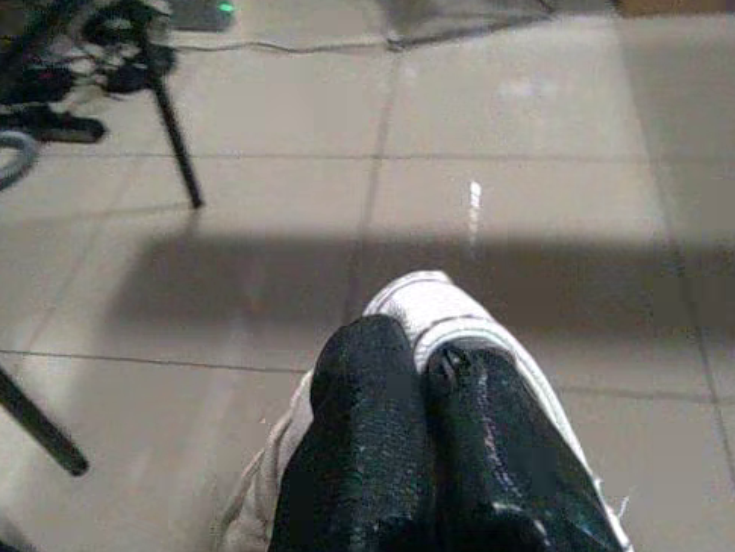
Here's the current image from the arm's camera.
<question>How much distance separates the camera from the cloth at (x=447, y=334), in metres?</question>
<answer>0.086 m</answer>
<question>Point (x=18, y=396) — depth, in metres?</question>
<answer>0.755 m</answer>
<question>Which lies at the greater depth: point (x=619, y=384) or point (x=440, y=457)?</question>
<answer>point (x=619, y=384)</answer>
<question>Point (x=440, y=457) is how far from the cloth at (x=447, y=334), in metres?</question>
<answer>0.022 m</answer>
<question>What is the depth value of point (x=435, y=443), in metres?</question>
<answer>0.070 m</answer>
